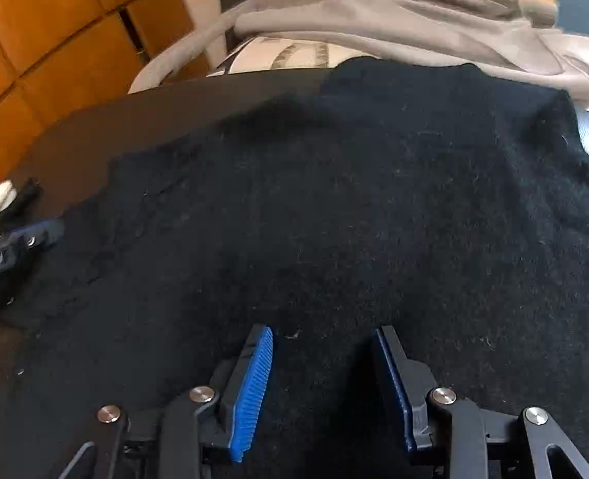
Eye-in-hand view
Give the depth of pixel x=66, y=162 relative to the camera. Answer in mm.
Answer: 350mm.
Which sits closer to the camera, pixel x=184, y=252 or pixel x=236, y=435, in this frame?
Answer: Pixel x=236, y=435.
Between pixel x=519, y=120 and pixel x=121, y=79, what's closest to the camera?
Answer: Pixel x=519, y=120.
